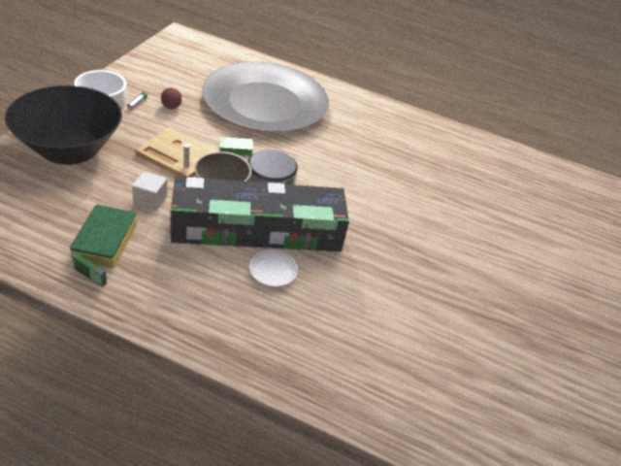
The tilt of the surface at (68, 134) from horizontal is 0 deg.
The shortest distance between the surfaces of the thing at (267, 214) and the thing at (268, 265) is 1.6 cm.
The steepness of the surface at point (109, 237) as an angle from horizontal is 0 deg.
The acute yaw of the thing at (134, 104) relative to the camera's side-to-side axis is 69 deg.
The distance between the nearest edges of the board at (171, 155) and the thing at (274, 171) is 6.2 cm.
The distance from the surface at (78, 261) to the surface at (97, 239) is 4.6 cm.
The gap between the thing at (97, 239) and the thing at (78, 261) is 0.6 cm.
